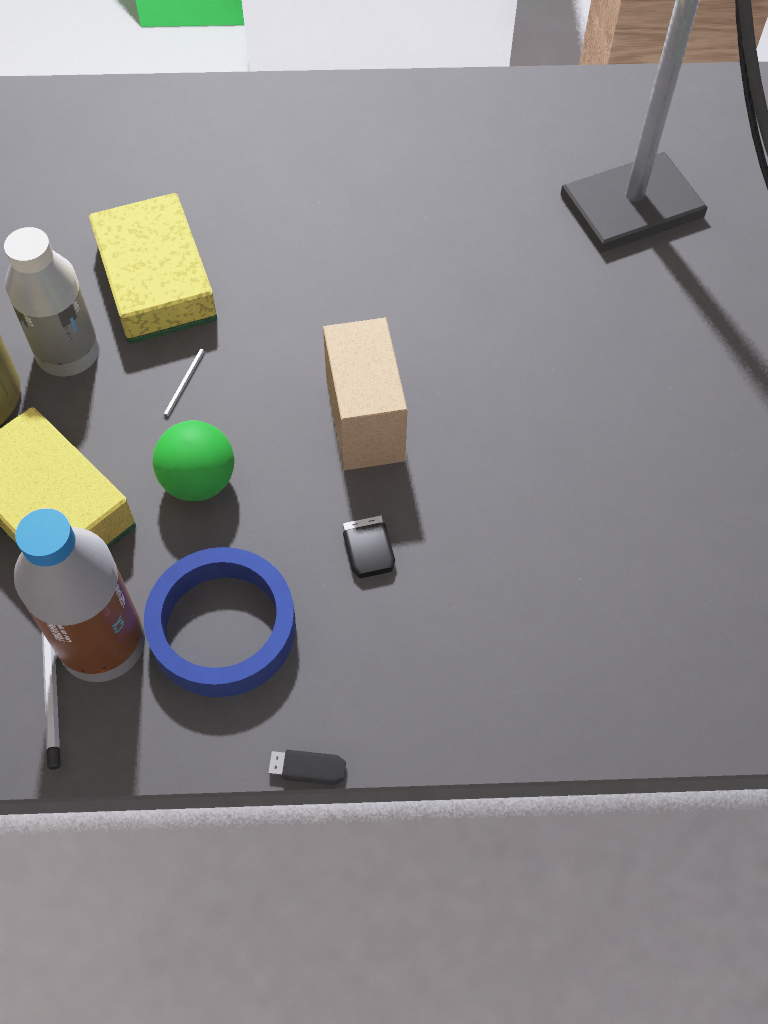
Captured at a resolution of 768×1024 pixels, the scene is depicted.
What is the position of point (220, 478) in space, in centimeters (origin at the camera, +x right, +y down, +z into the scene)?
(-11.3, -2.3, 79.5)

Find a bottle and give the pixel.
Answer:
(49,304)

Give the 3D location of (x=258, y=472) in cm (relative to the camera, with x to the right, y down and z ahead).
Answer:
(-9.1, -2.9, 83.8)

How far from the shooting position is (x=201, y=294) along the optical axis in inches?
34.42

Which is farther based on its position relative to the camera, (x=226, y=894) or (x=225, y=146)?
(x=226, y=894)

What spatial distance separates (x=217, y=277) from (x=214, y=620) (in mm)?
301

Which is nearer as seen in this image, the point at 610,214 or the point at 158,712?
the point at 158,712

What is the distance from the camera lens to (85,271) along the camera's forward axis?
929 millimetres

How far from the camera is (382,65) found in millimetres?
2145

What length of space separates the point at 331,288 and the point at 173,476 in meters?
0.230

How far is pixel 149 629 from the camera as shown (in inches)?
29.58

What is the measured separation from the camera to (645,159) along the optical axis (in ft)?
2.982

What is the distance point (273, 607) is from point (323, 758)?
0.114 m

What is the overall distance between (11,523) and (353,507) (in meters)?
0.234

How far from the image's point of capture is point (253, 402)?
34.16 inches

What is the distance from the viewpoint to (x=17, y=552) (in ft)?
2.641

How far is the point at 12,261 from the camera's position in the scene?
2.570 feet
